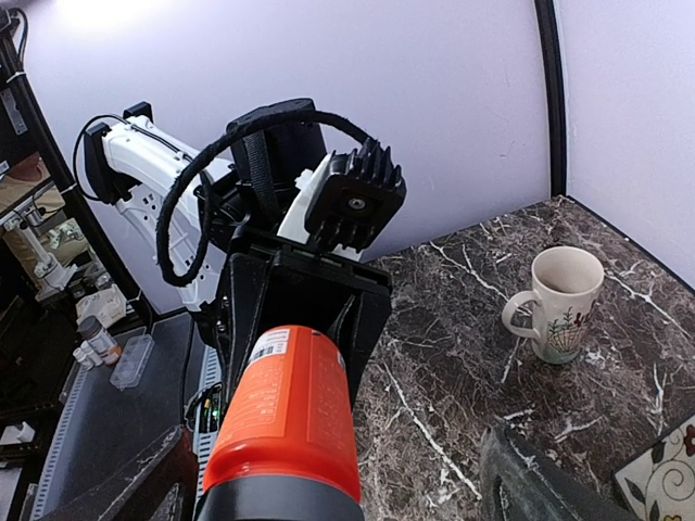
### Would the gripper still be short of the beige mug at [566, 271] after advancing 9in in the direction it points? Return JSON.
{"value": true}

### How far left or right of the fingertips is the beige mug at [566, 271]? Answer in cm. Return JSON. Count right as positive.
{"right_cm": 29.2}

